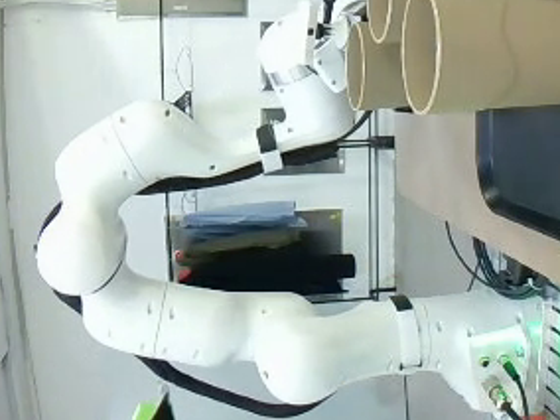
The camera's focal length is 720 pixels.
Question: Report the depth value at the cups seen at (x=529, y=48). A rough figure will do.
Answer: 42cm

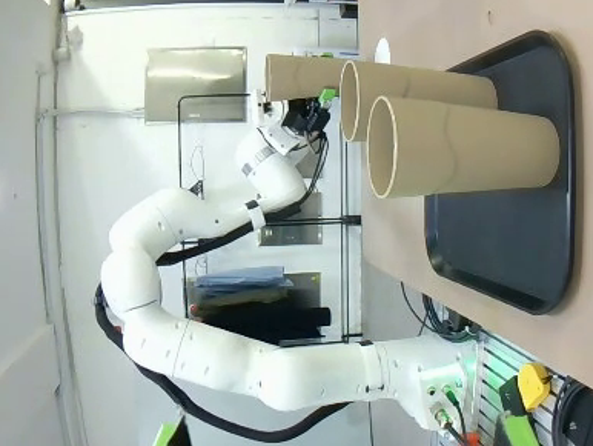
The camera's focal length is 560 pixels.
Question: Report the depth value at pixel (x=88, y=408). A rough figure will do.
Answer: 417cm

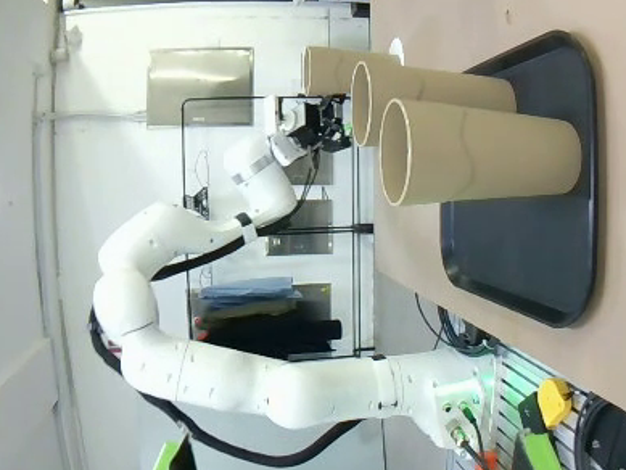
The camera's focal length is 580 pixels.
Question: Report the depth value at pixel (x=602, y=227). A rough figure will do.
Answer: 43cm

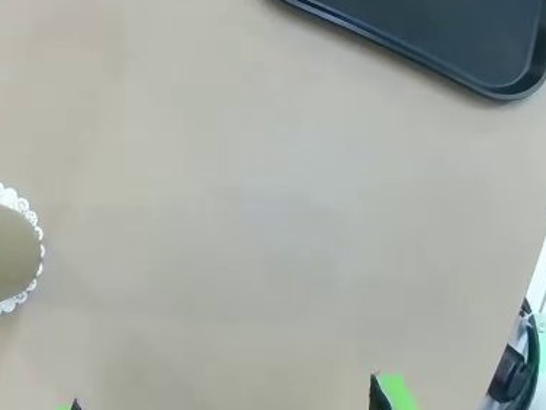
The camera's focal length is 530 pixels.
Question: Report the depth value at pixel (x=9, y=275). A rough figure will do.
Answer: 27cm

